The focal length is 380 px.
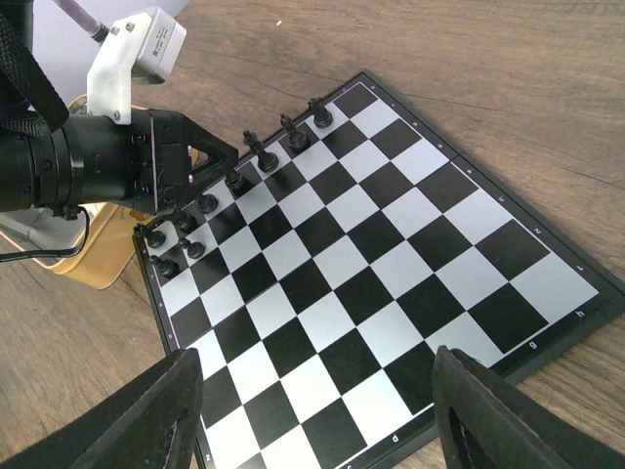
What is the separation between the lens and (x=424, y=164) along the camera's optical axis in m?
0.293

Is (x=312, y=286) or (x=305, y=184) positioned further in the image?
(x=305, y=184)

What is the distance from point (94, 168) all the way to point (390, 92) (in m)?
0.246

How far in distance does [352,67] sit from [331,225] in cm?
19.4

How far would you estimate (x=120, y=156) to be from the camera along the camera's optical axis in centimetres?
23.7

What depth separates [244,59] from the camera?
471 mm

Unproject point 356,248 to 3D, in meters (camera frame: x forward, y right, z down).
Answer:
(0.281, 0.034, 0.010)

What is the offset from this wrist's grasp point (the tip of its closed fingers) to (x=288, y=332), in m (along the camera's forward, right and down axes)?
(0.176, -0.017, 0.035)

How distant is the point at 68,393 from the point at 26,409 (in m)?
0.048

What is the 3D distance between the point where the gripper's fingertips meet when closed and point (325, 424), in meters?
0.163

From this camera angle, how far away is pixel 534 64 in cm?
31.8

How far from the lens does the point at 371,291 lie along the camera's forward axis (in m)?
0.262

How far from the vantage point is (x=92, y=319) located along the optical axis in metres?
0.367

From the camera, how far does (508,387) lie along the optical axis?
71 millimetres

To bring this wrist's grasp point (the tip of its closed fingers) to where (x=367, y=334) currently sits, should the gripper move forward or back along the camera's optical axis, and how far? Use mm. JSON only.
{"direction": "forward", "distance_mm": 155}

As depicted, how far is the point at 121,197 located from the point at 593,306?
0.970ft

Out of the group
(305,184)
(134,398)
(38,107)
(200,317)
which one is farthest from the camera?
(305,184)

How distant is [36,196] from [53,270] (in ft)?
0.501

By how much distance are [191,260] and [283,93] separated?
0.208m

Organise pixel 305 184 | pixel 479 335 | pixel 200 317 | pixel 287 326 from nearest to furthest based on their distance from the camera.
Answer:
pixel 479 335 → pixel 287 326 → pixel 200 317 → pixel 305 184

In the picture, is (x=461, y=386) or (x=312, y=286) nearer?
(x=461, y=386)

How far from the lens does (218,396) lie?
26.9cm

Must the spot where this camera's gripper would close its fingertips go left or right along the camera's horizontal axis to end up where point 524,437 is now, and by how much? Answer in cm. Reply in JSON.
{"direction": "right", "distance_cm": 3.2}

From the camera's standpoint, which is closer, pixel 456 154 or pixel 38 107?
pixel 38 107

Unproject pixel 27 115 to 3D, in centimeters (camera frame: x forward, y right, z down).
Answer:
(19.5, -14.6, -6.1)

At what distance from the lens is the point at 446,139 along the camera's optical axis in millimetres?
297

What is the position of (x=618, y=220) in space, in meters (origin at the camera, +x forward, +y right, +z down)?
(0.242, 0.198, -0.009)
